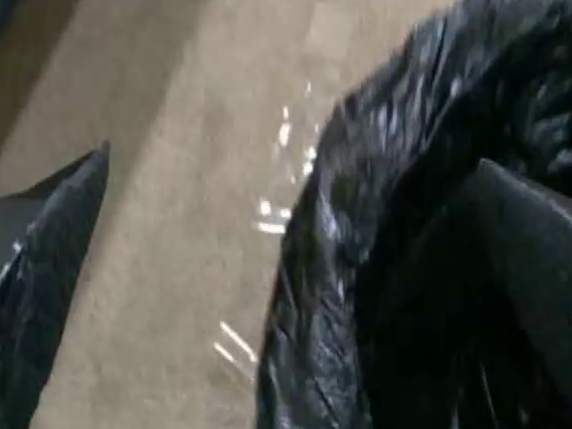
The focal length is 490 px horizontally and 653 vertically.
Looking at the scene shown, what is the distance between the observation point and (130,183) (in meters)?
0.479

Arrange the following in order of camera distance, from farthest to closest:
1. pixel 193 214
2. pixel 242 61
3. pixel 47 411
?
pixel 242 61 → pixel 193 214 → pixel 47 411

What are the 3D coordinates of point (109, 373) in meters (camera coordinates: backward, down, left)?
(-0.412, 0.101, 0.150)

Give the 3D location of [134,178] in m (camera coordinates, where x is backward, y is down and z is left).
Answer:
(-0.482, -0.028, 0.152)

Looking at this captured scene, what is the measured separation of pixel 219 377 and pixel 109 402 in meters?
0.093

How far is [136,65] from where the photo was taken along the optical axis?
1.751 feet

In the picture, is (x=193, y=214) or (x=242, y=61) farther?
(x=242, y=61)

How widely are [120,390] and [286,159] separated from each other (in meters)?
0.222

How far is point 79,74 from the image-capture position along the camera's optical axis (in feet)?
1.729

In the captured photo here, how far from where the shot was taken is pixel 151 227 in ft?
1.514

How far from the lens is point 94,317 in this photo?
42.9cm

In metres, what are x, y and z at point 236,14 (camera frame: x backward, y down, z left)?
(-0.562, -0.176, 0.058)

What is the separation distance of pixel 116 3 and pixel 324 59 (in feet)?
0.838

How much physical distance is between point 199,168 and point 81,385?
184mm

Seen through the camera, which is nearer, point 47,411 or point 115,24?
point 47,411

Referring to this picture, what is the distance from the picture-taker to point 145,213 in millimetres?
468

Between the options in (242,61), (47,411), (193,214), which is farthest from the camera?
(242,61)

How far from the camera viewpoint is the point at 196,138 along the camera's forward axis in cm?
50.0

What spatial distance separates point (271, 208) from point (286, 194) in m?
0.018

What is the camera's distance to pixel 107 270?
44.6 cm

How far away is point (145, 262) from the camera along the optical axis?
1.472 feet

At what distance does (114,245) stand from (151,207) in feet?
0.145
